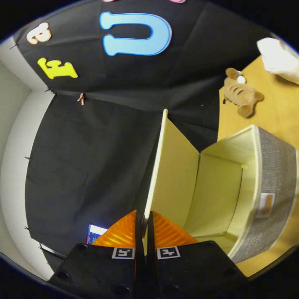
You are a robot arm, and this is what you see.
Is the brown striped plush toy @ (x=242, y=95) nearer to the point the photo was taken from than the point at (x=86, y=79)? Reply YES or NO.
YES
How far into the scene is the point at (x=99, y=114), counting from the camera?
999 mm
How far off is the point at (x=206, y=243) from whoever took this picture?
61 mm
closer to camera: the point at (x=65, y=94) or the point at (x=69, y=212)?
the point at (x=69, y=212)
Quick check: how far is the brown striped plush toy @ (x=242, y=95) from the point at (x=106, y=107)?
959 mm
